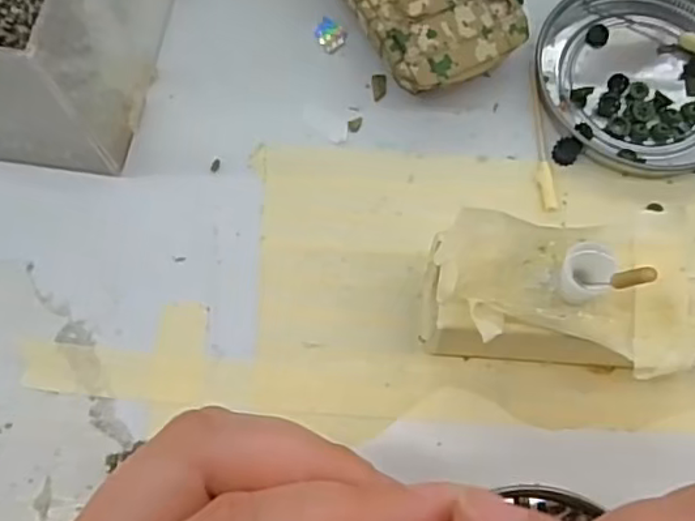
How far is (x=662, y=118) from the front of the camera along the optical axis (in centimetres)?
25.1

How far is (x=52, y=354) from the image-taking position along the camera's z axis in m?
0.23

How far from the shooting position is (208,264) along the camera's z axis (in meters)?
0.24

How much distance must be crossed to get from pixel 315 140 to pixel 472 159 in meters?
0.06

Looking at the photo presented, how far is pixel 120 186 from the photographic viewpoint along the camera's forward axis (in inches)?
10.01

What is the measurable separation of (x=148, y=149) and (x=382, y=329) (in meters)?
0.10

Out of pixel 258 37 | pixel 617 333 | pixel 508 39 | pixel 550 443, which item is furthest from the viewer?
pixel 258 37

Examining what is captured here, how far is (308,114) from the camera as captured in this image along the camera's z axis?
0.26m

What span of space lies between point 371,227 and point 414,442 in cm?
7.2

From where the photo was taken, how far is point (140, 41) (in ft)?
0.89

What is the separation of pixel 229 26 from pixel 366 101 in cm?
6.1

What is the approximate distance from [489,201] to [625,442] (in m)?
0.09

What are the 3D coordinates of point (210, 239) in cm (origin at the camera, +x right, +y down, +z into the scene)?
(-4.5, -0.7, 24.6)

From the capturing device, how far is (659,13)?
0.27 m

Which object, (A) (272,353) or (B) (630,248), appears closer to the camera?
(B) (630,248)

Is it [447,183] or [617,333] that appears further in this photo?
[447,183]

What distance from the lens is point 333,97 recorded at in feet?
0.86

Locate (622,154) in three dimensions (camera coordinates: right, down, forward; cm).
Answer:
(9.6, -3.7, 24.7)

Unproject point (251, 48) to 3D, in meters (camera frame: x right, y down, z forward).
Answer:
(-0.035, -0.078, 0.273)

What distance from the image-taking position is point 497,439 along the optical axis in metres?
0.22

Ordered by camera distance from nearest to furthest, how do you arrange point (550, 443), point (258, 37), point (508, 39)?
1. point (550, 443)
2. point (508, 39)
3. point (258, 37)

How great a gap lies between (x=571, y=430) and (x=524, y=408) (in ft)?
0.05

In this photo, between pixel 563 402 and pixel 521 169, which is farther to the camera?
pixel 521 169
